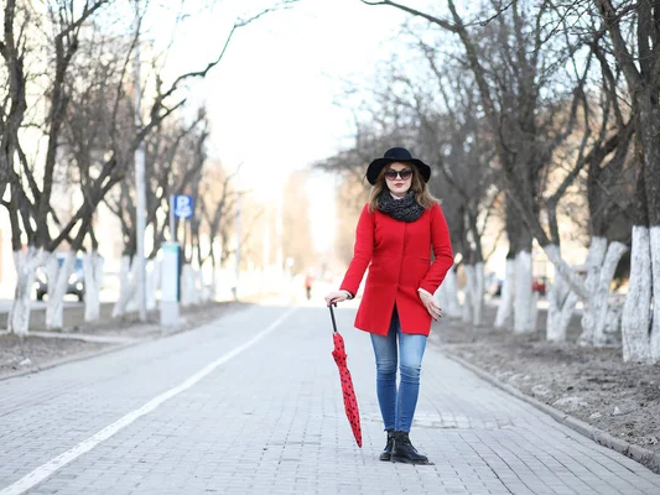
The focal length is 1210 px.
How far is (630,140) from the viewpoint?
835 inches

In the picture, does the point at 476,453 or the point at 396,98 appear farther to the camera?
the point at 396,98

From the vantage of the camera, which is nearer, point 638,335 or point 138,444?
point 138,444

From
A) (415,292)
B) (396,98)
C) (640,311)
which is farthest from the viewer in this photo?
(396,98)

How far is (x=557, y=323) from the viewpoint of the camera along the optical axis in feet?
74.9

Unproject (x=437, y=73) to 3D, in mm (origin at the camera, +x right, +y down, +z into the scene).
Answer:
(2507, -4050, 28085)

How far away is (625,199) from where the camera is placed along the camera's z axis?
81.5 feet

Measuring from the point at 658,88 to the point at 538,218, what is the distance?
7654 millimetres

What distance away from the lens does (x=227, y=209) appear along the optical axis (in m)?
55.6

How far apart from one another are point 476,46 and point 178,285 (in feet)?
44.3

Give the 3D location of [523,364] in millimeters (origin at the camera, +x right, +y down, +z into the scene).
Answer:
(2889, 1750, 18057)

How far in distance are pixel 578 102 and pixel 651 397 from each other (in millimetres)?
12370

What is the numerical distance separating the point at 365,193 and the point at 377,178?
3981 centimetres

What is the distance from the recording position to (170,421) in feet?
34.1

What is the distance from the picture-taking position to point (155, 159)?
37.7 m

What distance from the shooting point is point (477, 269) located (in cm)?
3285

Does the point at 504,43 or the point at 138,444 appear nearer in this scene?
the point at 138,444

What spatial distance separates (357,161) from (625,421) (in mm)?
29251

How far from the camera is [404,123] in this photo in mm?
35489

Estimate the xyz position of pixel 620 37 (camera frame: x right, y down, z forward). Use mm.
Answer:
(3611, -2605, 14993)

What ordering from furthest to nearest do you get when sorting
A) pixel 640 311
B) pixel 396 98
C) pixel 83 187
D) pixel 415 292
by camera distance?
1. pixel 396 98
2. pixel 83 187
3. pixel 640 311
4. pixel 415 292

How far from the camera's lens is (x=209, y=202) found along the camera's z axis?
7481cm

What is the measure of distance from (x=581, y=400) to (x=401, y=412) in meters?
4.94
